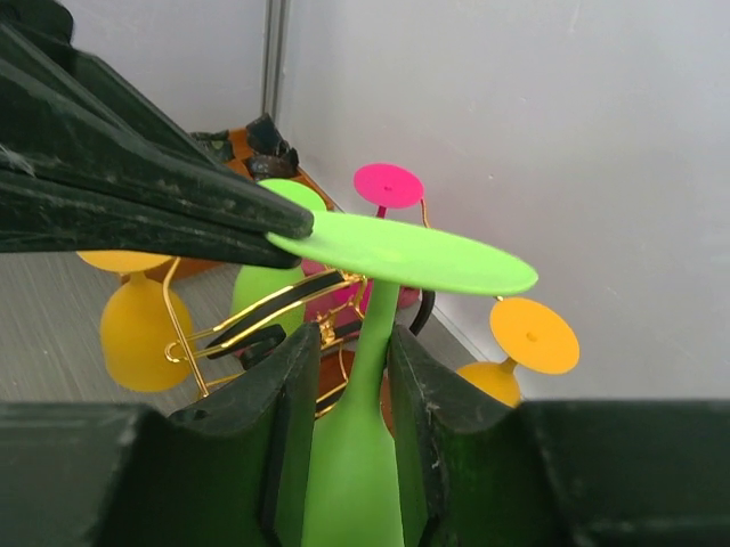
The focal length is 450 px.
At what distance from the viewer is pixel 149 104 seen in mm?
118

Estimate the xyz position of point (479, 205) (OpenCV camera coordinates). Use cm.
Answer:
(16.1, -9.8, 59.8)

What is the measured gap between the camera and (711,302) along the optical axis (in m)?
0.42

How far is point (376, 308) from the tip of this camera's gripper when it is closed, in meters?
0.03

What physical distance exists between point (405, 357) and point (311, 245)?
0.116ft

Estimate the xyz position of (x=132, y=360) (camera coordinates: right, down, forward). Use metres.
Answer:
(-0.199, 0.072, 0.391)

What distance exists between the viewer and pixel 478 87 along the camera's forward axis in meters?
0.54

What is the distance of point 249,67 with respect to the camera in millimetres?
815

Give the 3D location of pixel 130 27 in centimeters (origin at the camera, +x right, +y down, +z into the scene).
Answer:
(-33.7, -37.0, 65.4)

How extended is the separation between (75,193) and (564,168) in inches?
19.94

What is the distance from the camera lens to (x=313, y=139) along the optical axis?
0.84 metres

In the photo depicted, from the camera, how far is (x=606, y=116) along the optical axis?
0.44m

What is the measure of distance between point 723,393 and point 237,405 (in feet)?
1.77

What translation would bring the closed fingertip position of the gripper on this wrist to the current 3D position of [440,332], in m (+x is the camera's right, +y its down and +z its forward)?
(0.128, 0.064, 0.539)

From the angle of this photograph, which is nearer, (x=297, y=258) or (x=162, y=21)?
(x=297, y=258)

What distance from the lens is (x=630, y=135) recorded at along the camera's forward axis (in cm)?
42.9

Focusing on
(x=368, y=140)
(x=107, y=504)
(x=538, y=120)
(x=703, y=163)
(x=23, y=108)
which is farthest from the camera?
(x=368, y=140)

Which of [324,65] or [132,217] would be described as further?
[324,65]

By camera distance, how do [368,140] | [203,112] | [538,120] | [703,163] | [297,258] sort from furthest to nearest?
[203,112] → [368,140] → [538,120] → [703,163] → [297,258]

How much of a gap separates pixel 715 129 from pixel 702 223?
0.274 feet

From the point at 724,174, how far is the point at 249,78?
742 millimetres

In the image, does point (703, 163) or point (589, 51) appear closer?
point (703, 163)

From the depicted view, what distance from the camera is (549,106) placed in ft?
1.57

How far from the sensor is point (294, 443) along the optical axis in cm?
9.0

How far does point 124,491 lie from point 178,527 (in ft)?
0.04

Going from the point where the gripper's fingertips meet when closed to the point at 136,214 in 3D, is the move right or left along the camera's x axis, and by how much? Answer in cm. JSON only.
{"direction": "left", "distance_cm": 4.1}

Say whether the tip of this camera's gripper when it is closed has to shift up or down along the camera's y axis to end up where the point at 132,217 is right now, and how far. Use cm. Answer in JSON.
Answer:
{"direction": "up", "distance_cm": 3.0}
